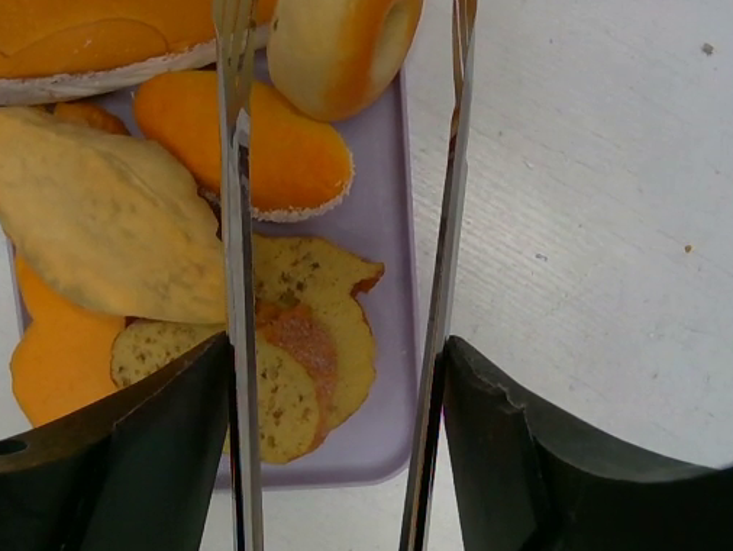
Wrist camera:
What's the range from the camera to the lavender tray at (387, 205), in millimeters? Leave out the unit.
313
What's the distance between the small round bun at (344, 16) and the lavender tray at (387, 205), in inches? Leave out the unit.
4.8
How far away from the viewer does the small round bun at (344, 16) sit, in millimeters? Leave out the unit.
208
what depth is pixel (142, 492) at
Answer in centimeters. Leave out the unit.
8.7
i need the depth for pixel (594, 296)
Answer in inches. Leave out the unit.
12.6
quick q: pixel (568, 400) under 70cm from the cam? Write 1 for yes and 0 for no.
1
